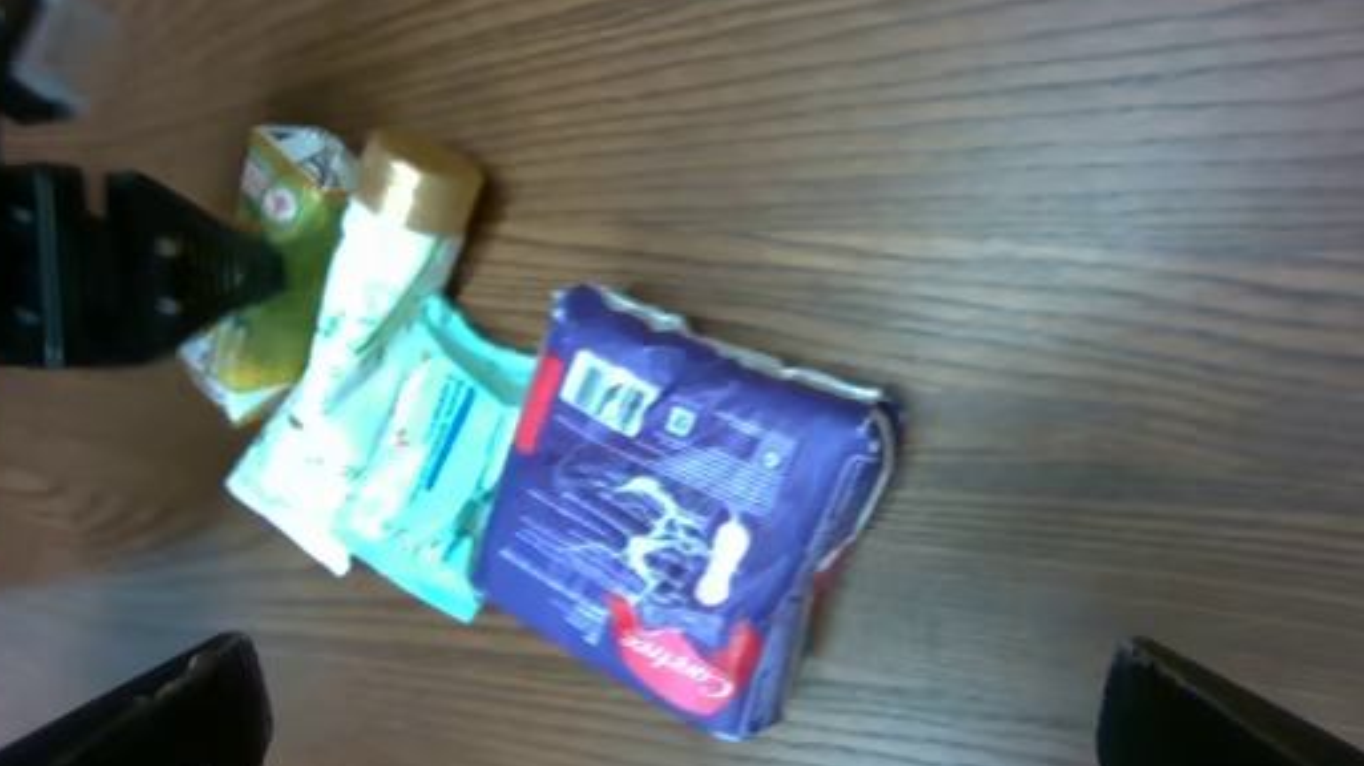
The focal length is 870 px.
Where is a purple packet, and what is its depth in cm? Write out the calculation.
Location: (700, 458)
Edges: (614, 677), (736, 350)
Size in pixels = √((736 − 614)² + (677 − 350)²) = 349 px
Physical size ≈ 12.2 cm
Distance = focal length × physical size ÷ size in pixels = 870 × 12.2 ÷ 349 = 30.4 cm
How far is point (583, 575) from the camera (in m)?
0.305
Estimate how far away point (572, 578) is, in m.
0.308
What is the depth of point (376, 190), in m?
0.344
